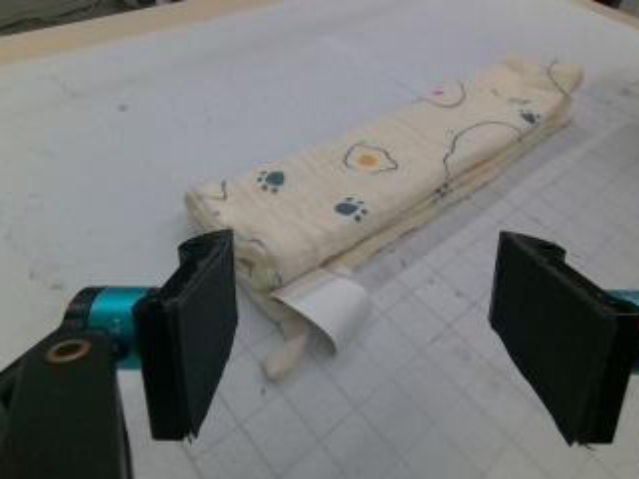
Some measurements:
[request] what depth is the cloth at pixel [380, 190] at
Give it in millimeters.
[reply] About 219 millimeters
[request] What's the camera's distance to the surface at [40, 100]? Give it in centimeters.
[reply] About 28.6 centimeters
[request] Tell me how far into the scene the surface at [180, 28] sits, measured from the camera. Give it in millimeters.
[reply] About 370 millimeters
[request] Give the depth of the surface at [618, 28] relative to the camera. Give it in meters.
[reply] About 0.468 meters
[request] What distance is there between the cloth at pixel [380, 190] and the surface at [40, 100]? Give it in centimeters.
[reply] About 23.5 centimeters
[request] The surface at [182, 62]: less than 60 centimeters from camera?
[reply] Yep
